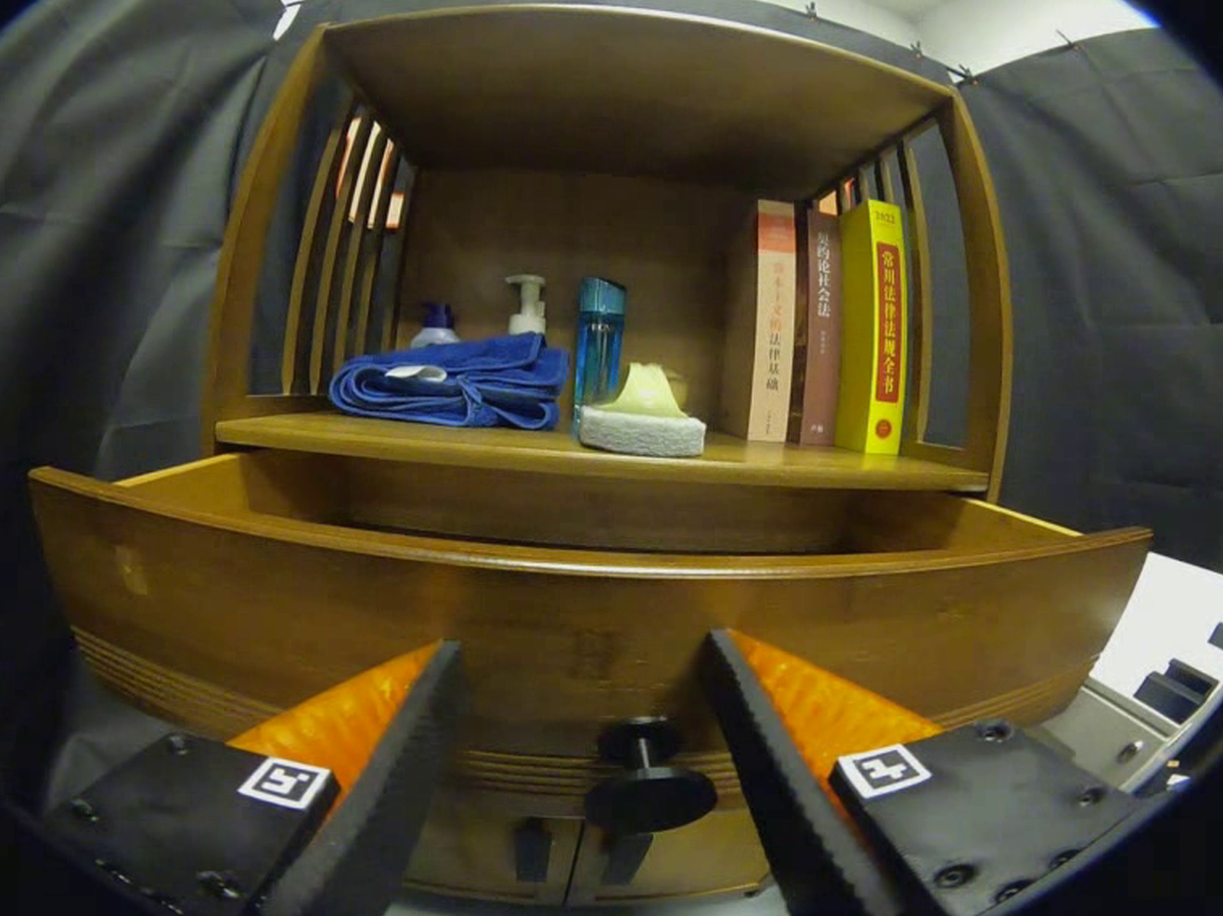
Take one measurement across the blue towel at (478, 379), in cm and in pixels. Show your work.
True size ~ 19.1 cm
Endpoints: (336, 374), (562, 382)
Size in the image = sqrt((562 - 336)**2 + (382 - 374)**2) = 226 px
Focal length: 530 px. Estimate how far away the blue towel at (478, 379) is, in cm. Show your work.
Depth = focal length * true size / size in the image = 530 * 19.1 / 226 = 44.8 cm
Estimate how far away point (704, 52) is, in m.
0.333
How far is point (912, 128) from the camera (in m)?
0.366
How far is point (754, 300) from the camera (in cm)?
49.5
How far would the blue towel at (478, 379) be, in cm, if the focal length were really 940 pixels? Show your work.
Depth = focal length * true size / size in the image = 940 * 19.1 / 226 = 79.4 cm
